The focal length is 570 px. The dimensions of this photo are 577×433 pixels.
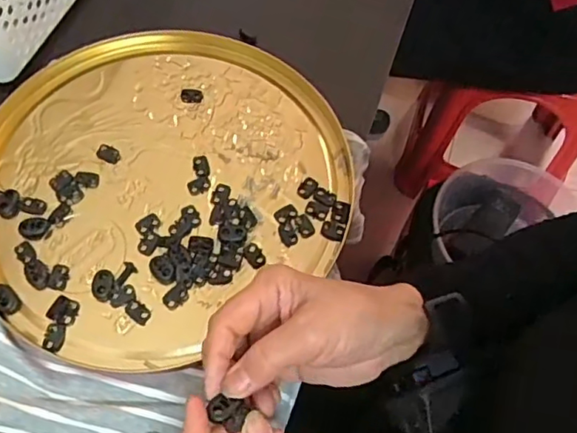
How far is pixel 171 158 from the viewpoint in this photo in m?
0.462

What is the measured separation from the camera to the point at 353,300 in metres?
0.334

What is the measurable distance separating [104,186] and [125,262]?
0.230 feet

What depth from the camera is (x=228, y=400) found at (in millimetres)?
319

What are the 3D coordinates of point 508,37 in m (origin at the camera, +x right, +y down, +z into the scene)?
(0.331, -0.270, 0.847)

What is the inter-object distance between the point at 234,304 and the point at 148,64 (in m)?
0.270

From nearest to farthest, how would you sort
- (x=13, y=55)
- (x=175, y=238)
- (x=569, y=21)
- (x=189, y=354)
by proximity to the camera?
(x=189, y=354) → (x=175, y=238) → (x=13, y=55) → (x=569, y=21)

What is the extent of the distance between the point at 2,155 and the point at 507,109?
4.202 feet

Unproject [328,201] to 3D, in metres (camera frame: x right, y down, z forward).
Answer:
(0.031, -0.012, 0.449)

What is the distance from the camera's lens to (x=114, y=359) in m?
0.387

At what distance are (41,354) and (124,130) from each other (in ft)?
0.618

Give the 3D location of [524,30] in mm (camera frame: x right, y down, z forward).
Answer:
(349, -275, 833)

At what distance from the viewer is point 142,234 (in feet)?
1.413

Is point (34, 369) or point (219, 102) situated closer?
point (34, 369)

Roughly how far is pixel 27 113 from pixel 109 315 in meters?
0.198

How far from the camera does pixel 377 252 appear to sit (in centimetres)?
134.8

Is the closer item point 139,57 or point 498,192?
point 139,57

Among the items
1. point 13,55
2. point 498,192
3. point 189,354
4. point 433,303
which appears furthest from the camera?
point 498,192

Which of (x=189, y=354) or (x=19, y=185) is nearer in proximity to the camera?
(x=189, y=354)

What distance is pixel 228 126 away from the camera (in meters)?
0.479

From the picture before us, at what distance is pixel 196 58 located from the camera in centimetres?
51.1

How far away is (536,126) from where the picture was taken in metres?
1.459

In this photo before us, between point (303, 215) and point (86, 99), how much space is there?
21.4cm
